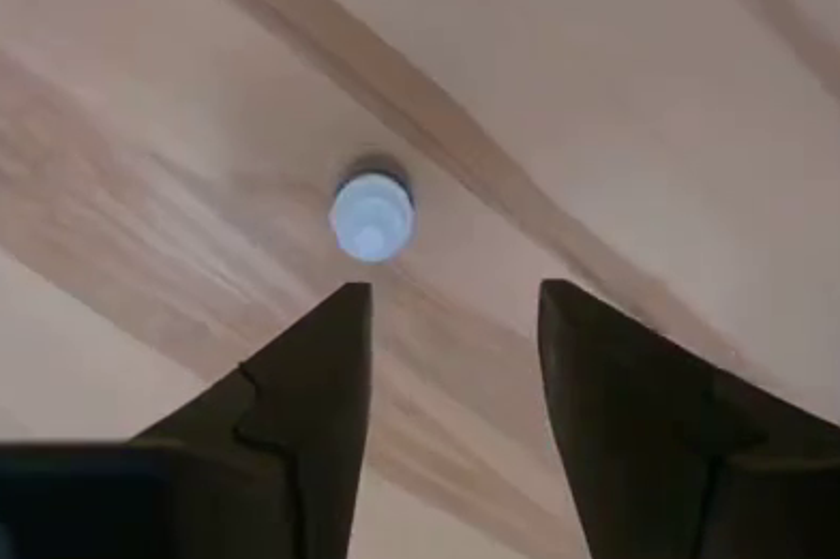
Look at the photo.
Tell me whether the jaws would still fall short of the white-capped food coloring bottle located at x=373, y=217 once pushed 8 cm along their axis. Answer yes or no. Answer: No
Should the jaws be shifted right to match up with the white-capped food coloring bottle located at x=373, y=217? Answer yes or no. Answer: No
